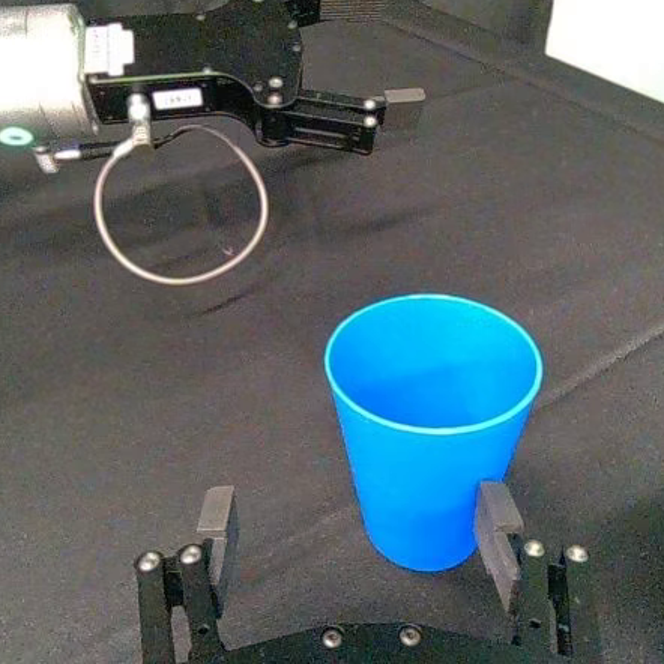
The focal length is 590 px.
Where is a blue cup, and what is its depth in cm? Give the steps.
Pixel: (434, 377)
Edge pixels: (368, 533), (459, 300)
Size in pixels = √((459 - 368)² + (533 - 300)²) = 250 px
Real size ≈ 9.2 cm
Depth = focal length × real size / size in pixels = 590 × 9.2 / 250 = 21.7 cm
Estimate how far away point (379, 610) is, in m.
0.206
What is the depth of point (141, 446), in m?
0.264
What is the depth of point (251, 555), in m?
0.225
